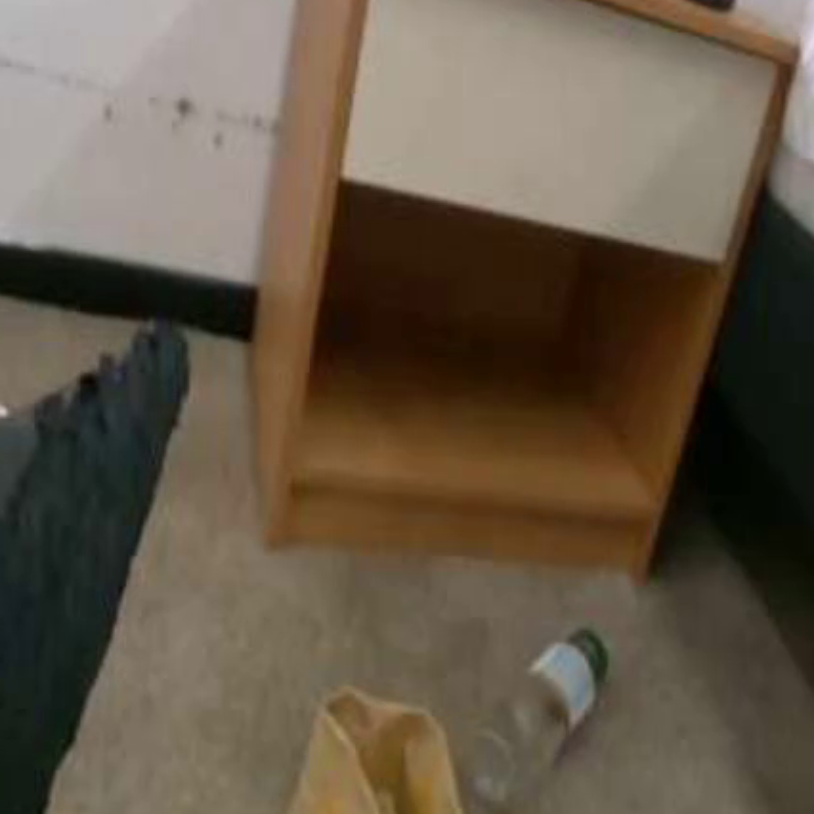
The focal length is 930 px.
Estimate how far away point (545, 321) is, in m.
1.201
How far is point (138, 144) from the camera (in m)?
1.024
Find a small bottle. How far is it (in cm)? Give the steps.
Pixel: (528, 727)
Edges: (477, 794), (602, 642)
Span in the image = sqrt((602 - 477)^2 + (794 - 642)^2) = 197 px
Physical span ≈ 16.3 cm
Depth = focal length * physical span / span in the image = 930 * 16.3 / 197 = 76.9 cm
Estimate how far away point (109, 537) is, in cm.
10.1
